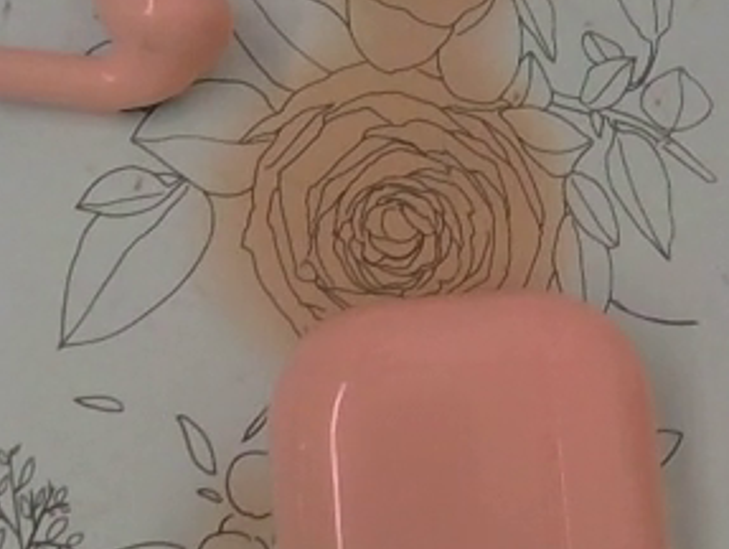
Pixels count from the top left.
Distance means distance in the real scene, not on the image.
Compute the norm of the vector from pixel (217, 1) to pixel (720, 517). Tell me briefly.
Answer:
approx 3.6 in
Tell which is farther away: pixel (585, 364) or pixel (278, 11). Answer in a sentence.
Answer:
The more distant is pixel (278, 11).
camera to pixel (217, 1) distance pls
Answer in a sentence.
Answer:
It's about 4.8 in away.
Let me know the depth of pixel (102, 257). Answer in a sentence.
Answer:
Pixel (102, 257) sits about 5.1 in away.
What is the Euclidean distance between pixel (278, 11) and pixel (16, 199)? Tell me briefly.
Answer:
Looks like 1.6 in.
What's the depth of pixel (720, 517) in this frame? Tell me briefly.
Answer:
Estimated at 5.0 in.
